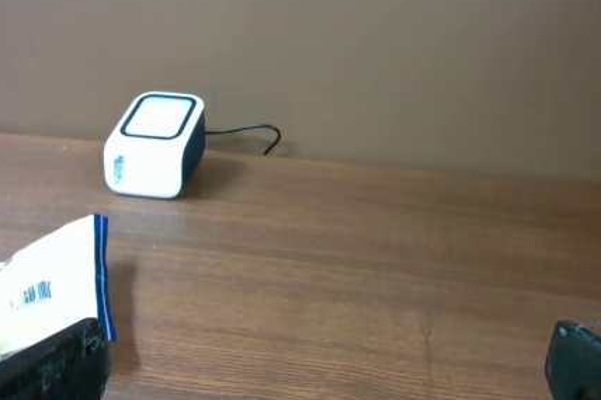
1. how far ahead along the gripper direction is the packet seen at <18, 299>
about 15.6 cm
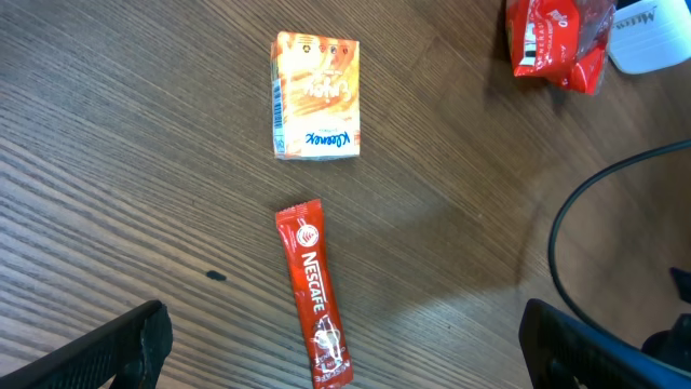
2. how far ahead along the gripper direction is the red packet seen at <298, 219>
about 13.6 cm
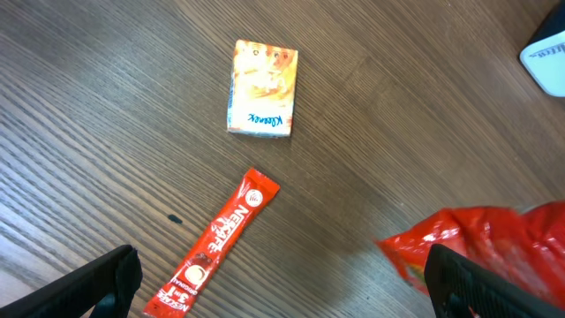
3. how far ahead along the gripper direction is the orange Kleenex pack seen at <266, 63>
about 17.7 cm
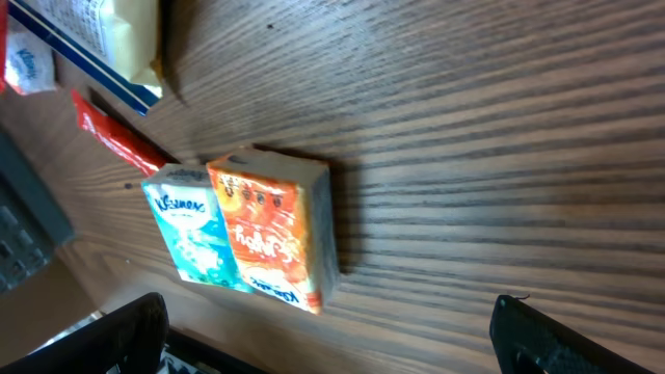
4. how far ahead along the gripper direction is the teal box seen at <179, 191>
about 7.9 cm
